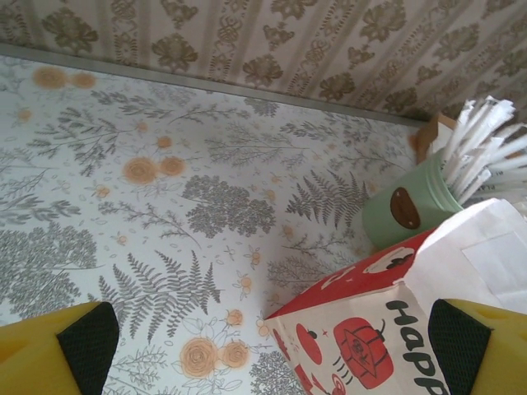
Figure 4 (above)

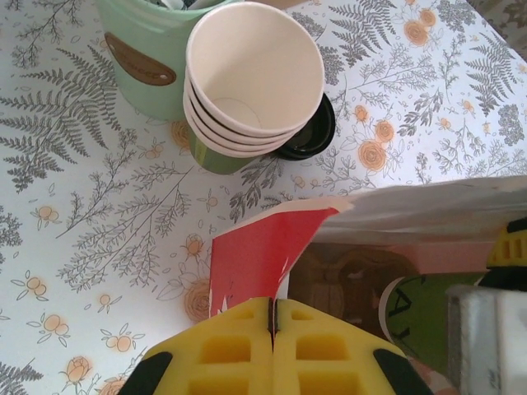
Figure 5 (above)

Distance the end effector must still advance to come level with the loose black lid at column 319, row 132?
28.2 cm.
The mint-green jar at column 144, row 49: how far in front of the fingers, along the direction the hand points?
17.8 cm.
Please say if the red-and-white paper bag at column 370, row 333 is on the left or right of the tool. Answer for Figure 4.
Right.
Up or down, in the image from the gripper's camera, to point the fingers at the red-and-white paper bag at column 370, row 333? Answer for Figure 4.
Down.
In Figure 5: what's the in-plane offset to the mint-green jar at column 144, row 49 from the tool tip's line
8.8 cm to the left / 6.8 cm up.
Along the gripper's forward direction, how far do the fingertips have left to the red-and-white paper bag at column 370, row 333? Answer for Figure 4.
7.3 cm.
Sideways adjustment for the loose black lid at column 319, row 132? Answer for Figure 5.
5.6 cm to the right.
